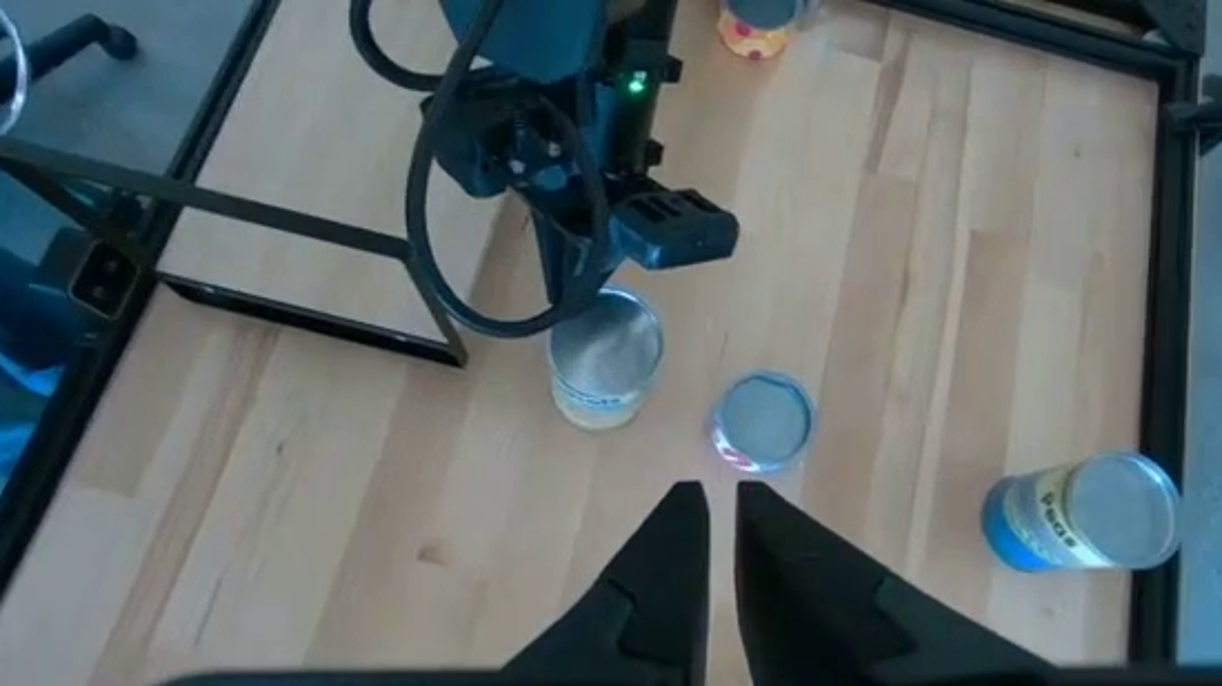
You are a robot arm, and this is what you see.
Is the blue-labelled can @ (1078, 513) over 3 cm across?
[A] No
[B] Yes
[B]
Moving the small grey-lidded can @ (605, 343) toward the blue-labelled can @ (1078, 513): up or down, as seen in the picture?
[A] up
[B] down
[B]
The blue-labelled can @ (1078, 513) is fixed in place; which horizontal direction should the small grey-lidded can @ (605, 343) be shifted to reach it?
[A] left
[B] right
[B]
